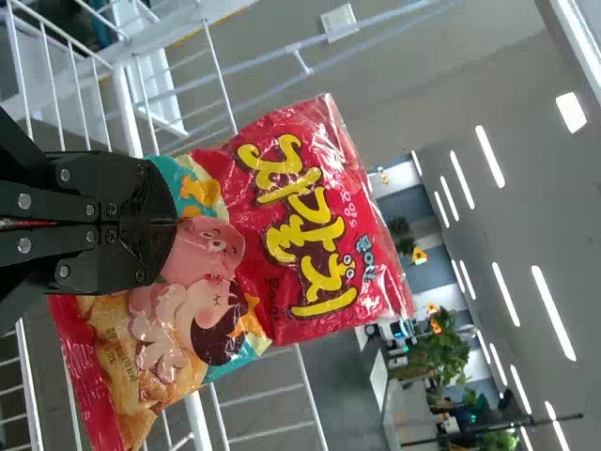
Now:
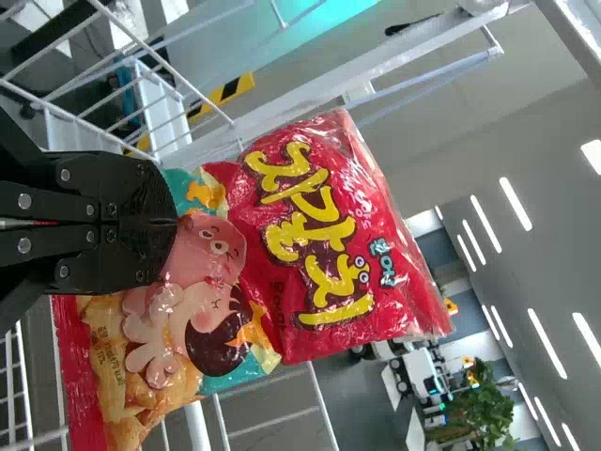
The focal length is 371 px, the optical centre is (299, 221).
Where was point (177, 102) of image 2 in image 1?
[153, 24]
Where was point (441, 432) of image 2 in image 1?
[403, 371]
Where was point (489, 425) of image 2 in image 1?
[447, 365]
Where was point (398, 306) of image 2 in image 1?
moved
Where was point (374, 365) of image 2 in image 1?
hidden
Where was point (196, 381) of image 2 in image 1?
moved
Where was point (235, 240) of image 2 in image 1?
moved
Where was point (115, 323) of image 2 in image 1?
moved
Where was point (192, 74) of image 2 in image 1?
out of view
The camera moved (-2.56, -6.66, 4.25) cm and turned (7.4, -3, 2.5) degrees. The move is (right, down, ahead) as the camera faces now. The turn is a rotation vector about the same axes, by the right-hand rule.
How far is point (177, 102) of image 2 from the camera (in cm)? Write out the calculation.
Same point in image 1: (153, 24)
Lens distortion: small
With the camera's turn undone = (153, 24) rotated by (-7.4, 3, -2.5) degrees = (176, 90)
Parallax in y = 90 − 102 = -12 px
Pixels from centre = 90 − 221 = -131 px
Depth = (focal length × move down − pixels from centre × move ahead) ÷ parallax = (371 × (-6.66) − (-131) × 4.25) ÷ (-12) = (-2470.86 − (-556.75)) ÷ (-12) = -1914.11 ÷ (-12) = 159.5 cm
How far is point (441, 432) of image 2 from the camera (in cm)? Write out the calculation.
Same point in image 1: (403, 371)
Lens distortion: small
With the camera's turn undone = (403, 371) rotated by (-7.4, 3, -2.5) degrees = (440, 428)
Parallax in y = 428 − 432 = -4 px, too small to triangulate
Depth ≈ 669.8 cm
